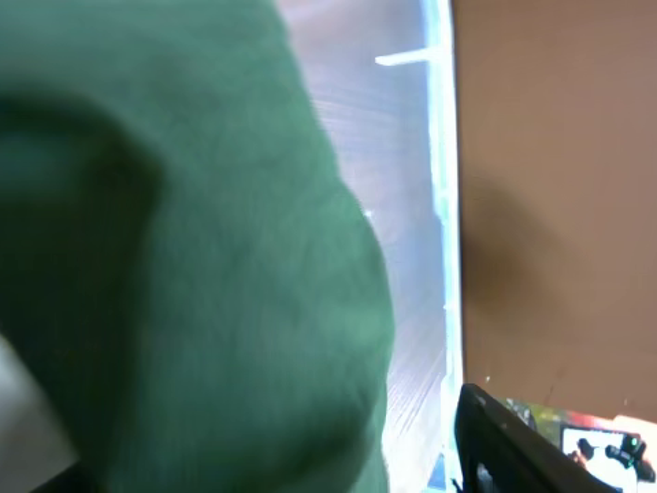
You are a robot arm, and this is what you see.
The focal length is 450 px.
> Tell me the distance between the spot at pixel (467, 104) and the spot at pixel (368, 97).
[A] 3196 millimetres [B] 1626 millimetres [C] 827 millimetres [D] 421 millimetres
[D] 421 millimetres
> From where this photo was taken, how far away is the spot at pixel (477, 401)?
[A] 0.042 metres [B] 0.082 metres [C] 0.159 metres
[B] 0.082 metres
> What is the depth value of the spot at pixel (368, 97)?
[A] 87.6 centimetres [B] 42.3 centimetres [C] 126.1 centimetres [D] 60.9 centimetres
[B] 42.3 centimetres
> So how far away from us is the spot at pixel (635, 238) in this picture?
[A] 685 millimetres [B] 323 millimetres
[A] 685 millimetres
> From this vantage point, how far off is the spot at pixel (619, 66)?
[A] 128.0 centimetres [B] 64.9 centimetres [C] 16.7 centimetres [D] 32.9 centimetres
[B] 64.9 centimetres
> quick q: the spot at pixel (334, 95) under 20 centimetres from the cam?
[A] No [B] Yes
[A] No
